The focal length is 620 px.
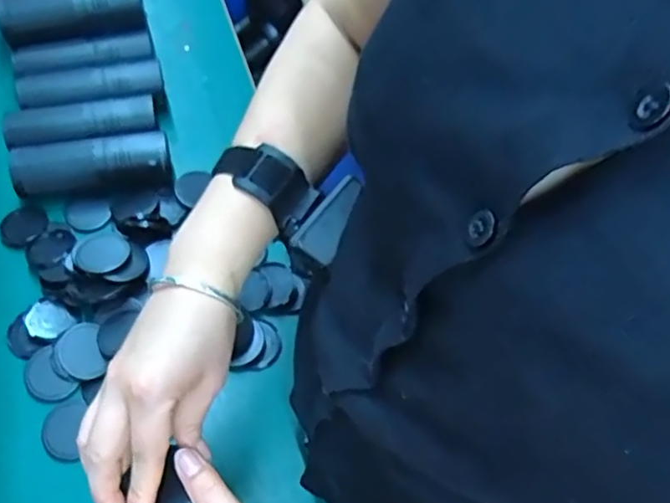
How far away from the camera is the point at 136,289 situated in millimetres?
568

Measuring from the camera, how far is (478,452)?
20.9 centimetres

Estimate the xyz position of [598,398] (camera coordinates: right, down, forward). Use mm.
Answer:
(66, 37, 164)

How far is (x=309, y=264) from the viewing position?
375mm

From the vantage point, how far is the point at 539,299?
0.597 ft

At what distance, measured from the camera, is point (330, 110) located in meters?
0.391

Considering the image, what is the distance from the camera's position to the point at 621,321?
16.6 cm

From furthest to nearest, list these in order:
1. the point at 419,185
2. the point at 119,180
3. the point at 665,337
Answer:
the point at 119,180 → the point at 419,185 → the point at 665,337

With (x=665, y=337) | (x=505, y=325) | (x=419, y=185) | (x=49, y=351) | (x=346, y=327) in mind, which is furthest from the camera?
(x=49, y=351)

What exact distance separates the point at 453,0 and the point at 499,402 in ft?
0.432

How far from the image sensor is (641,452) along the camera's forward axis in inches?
6.40

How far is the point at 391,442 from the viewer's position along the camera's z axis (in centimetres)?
28.4

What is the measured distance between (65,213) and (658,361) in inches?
23.14

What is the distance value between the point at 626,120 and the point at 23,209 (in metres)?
0.607

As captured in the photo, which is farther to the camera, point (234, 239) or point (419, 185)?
point (234, 239)

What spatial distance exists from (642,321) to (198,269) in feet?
0.823

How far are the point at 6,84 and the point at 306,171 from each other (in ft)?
1.732

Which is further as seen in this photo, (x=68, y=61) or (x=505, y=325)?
(x=68, y=61)

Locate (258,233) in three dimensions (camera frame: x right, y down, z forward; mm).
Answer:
(-47, -11, 370)

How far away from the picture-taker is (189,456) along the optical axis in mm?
344

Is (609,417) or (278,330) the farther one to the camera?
(278,330)

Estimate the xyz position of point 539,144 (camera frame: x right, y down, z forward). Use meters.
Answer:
(0.059, -0.031, 0.188)

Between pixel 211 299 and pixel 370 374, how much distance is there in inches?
4.30
